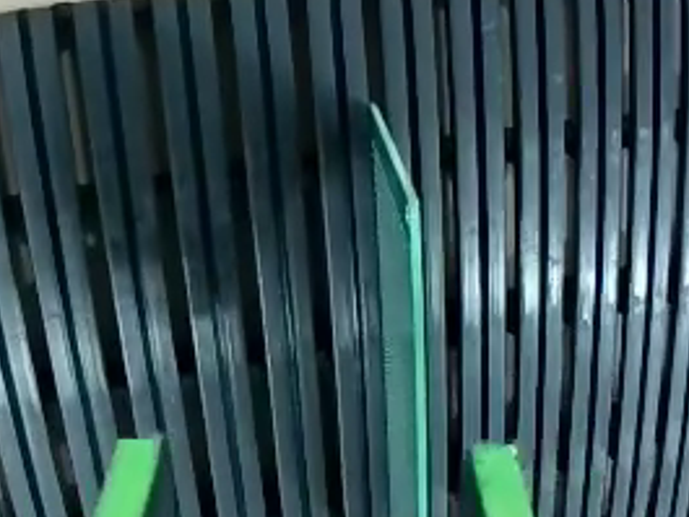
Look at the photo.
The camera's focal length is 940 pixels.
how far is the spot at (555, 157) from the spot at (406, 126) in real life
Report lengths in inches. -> 1.5 inches
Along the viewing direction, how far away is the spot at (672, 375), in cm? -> 24.5 centimetres
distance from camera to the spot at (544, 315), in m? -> 0.228 metres
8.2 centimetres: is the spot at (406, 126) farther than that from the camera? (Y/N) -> Y
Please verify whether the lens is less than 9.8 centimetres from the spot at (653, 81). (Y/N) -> N
